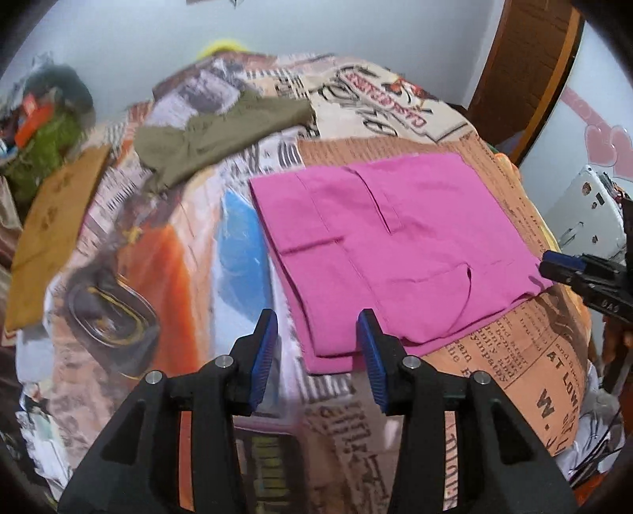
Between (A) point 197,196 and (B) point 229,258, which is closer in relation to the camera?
(B) point 229,258

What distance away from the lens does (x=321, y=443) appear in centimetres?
10.8

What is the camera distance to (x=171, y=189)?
1.055ft

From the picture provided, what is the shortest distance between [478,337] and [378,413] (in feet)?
0.31

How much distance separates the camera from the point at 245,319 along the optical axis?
0.525ft

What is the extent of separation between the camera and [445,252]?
0.630 feet

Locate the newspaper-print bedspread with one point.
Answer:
(546, 356)

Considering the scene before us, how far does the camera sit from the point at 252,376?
0.242ft

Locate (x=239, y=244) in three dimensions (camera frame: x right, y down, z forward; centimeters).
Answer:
(-6.9, -0.8, 20.8)

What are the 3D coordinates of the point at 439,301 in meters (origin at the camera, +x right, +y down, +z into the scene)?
(0.085, 0.033, 0.154)

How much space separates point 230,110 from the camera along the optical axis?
400mm

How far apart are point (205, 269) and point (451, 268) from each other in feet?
0.69

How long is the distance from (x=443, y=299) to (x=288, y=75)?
629 millimetres

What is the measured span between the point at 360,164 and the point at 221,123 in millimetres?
275

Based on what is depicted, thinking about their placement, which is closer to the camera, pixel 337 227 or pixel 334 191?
pixel 337 227

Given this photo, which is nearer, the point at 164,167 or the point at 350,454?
the point at 350,454

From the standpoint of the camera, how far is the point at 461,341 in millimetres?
144

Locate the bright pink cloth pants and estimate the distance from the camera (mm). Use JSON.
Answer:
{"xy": [396, 245], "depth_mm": 190}

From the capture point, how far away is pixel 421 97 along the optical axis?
46.1cm
